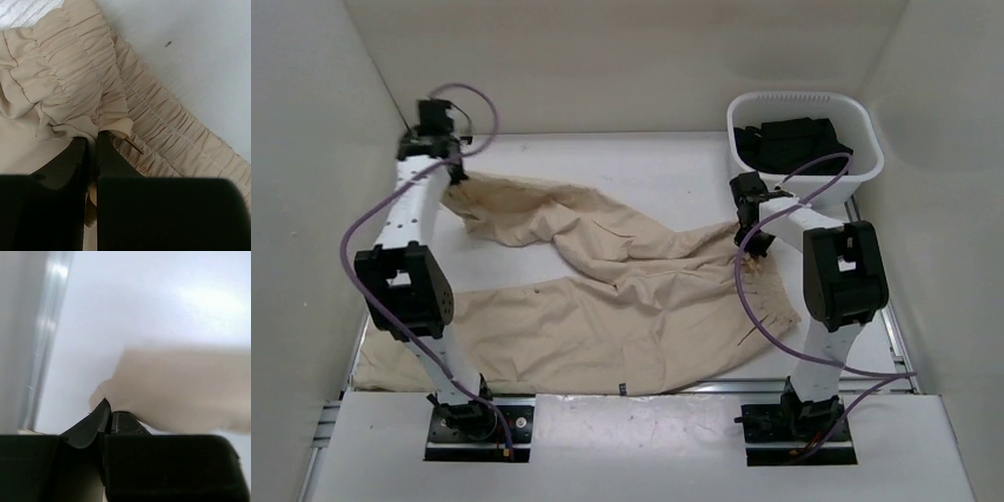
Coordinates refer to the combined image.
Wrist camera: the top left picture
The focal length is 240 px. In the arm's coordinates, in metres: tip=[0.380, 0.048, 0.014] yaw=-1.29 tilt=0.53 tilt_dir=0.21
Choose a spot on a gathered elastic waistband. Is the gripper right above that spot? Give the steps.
Gathered elastic waistband: at (74, 77)
Spot straight below the gripper: (94, 130)
Offset right in the image ≈ -0.011 m
Offset up in the image ≈ 0.038 m
Image right, in the arm's axes = (cos(yaw), sin(yaw)) = (cos(-1.29), sin(-1.29)) = (0.277, -0.961)
Image up, in the arm's axes = (-sin(yaw), cos(yaw)) = (0.961, 0.277)
Move = offset right × image right + offset up × image up = -0.011 × (0.277, -0.961) + 0.038 × (0.961, 0.277) = (0.033, 0.021) m
New position = tip + move = (0.380, 0.048) + (0.033, 0.021) = (0.413, 0.069) m
Distance to move = √(0.033² + 0.021²) = 0.039 m
Lined up (within 0.02 m)? 0.039 ≥ 0.02, so no
